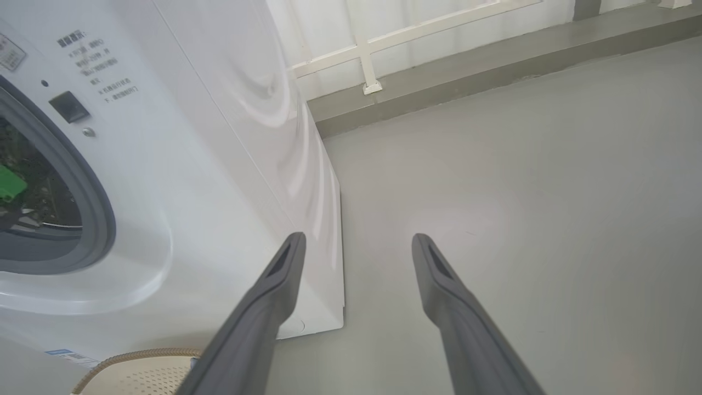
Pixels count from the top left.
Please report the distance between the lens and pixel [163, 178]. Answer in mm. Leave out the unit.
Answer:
233
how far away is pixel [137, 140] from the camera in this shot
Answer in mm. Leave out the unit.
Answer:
208
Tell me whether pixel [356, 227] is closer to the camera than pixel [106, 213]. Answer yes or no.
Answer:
No
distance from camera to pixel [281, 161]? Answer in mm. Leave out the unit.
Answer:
356
